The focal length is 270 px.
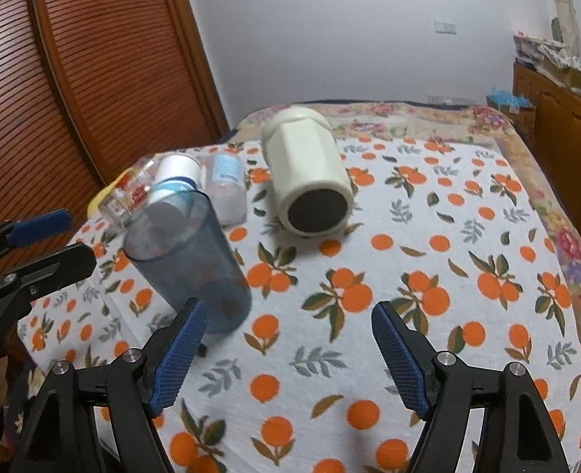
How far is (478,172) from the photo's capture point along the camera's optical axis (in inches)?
11.29

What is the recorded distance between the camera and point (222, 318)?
0.191m

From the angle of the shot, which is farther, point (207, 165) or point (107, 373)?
point (207, 165)

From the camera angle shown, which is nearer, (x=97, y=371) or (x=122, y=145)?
(x=97, y=371)

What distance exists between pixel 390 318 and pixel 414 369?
1.17 inches

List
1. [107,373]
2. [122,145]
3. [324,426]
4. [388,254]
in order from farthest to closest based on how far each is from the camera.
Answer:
[122,145] > [388,254] > [324,426] > [107,373]

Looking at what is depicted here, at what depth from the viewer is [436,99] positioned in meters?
1.723

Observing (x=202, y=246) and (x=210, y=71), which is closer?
(x=202, y=246)

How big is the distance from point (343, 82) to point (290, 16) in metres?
0.700

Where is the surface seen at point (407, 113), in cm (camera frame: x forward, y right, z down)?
(110.1, 56.3, -58.5)

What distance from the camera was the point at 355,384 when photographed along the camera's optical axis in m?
0.157

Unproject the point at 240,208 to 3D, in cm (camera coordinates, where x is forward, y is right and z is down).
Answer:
(29.1, -5.5, -3.0)

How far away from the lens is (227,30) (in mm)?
1741

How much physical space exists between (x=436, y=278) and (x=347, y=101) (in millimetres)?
1376

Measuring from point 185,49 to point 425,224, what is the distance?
1.373m

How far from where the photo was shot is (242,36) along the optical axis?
176.8 cm

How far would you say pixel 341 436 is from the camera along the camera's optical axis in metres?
0.133

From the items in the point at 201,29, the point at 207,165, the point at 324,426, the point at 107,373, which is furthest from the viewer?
the point at 201,29

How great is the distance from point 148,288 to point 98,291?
0.084 m

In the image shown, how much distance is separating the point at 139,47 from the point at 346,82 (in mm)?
1606

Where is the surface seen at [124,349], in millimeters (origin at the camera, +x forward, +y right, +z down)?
(202, -156, 107)

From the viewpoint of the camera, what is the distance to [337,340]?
18.4 cm

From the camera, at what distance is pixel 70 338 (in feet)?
0.704
